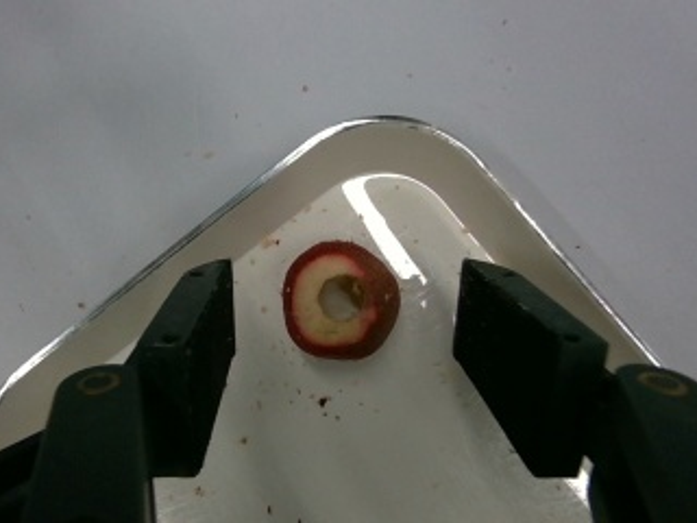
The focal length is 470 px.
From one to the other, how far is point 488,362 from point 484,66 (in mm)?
90

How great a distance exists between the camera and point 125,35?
0.143 metres

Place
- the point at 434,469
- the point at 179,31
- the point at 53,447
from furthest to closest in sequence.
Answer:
the point at 179,31, the point at 434,469, the point at 53,447

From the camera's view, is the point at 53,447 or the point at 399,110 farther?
the point at 399,110

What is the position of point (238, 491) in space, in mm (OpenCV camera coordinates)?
(-29, 61, 123)

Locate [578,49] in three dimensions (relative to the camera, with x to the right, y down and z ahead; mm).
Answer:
(64, -59, 138)

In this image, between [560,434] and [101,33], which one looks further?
[101,33]

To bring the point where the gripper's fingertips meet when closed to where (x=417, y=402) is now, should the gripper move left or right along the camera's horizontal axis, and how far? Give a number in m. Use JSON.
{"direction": "right", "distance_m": 0.020}

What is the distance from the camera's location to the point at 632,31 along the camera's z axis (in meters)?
0.139

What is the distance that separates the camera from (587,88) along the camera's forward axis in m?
0.137

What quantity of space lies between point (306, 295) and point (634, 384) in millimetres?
66

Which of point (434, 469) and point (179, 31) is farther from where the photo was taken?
point (179, 31)

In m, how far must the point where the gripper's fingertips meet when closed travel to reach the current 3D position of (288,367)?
0.028

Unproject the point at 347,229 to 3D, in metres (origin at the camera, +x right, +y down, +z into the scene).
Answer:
(-0.001, -0.009, 0.131)

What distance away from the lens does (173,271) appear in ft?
0.392

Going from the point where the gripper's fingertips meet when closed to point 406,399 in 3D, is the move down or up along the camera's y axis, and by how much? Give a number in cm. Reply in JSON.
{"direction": "down", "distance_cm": 2.8}

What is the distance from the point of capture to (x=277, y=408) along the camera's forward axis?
0.125 m

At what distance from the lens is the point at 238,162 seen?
0.137 m

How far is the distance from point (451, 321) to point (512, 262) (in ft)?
0.070

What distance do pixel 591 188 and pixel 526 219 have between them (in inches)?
1.28

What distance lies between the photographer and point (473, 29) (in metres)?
0.140

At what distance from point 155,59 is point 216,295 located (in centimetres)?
9.5

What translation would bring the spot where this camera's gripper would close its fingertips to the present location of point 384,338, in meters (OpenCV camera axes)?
(0.010, 0.010, 0.002)

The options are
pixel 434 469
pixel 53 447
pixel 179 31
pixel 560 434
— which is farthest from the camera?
pixel 179 31

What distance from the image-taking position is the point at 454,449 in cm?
12.3

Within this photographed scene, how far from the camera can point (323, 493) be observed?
0.122m
